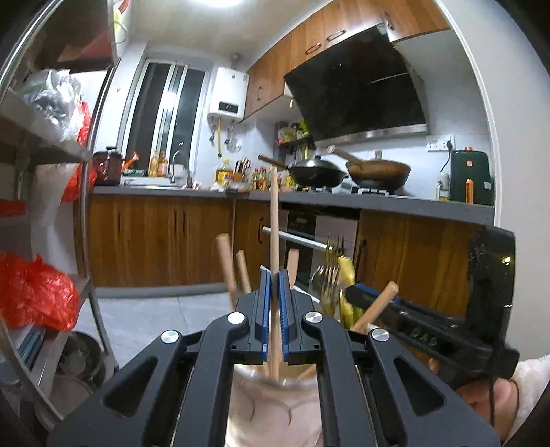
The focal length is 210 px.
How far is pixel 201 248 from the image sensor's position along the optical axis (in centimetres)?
146.0

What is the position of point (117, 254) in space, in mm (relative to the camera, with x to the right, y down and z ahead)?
(-1043, 197, 1137)

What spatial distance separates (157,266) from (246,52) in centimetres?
224.5

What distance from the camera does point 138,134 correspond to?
5.325ft

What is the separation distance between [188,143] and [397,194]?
6.216ft

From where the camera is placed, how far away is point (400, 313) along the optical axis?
11.9 cm

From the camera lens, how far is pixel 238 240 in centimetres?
148.7

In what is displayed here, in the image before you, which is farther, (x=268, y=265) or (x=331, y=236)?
(x=268, y=265)

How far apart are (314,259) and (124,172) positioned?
1.808m

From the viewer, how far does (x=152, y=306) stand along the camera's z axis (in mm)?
1201

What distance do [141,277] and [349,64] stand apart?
6.210 ft

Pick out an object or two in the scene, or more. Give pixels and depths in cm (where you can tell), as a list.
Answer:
- long wooden-handled utensil (274, 220)
- pale ceramic holder (275, 406): 9.2 cm

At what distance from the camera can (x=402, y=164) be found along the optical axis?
2.487 ft

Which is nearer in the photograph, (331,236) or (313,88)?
(331,236)

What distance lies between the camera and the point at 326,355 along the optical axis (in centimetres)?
6.1

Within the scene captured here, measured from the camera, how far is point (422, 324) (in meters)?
0.098

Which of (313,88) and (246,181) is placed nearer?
(313,88)

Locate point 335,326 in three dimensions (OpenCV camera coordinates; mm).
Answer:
(25, 40, 75)
